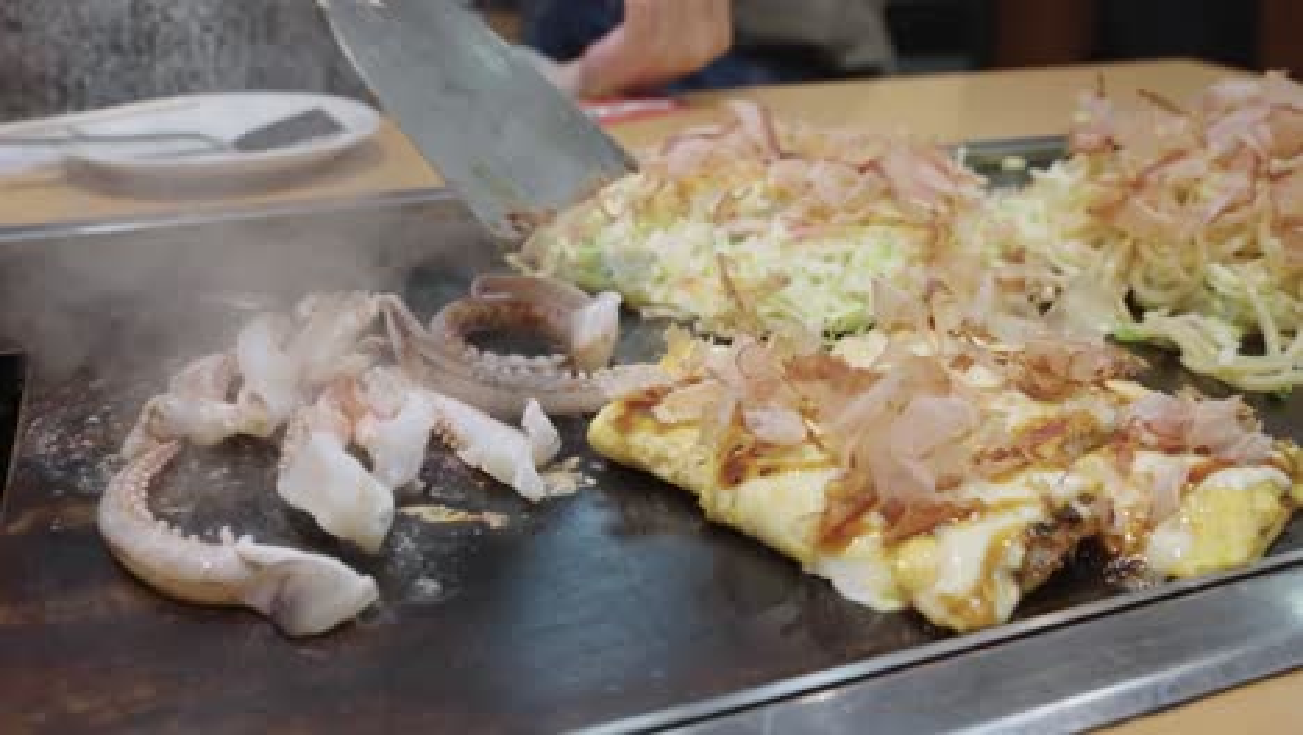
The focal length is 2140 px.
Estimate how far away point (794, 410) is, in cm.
68.3
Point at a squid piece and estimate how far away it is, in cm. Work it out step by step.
Position in the image: (224, 560)
Edges: (101, 505), (354, 616)
Size in pixels = sqrt((354 - 101)^2 + (616 - 505)^2) = 276 px
Actual size ≈ 8.0 cm
Depth = focal length * actual size / size in pixels = 2140 * 8.0 / 276 = 62.0 cm
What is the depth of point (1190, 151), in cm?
89.6
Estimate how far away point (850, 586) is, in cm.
63.5
